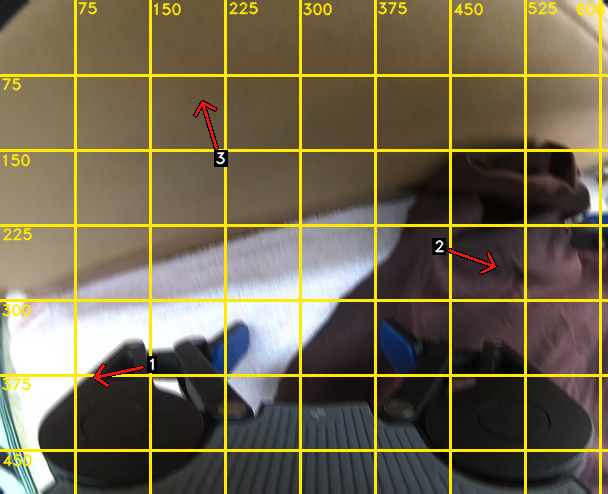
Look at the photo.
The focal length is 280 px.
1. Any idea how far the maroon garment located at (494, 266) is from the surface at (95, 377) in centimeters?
About 21.4 centimetres.
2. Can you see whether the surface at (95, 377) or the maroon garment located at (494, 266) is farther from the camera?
The maroon garment located at (494, 266) sits farther back.
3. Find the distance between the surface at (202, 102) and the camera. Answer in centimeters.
7.6 centimetres from the camera.
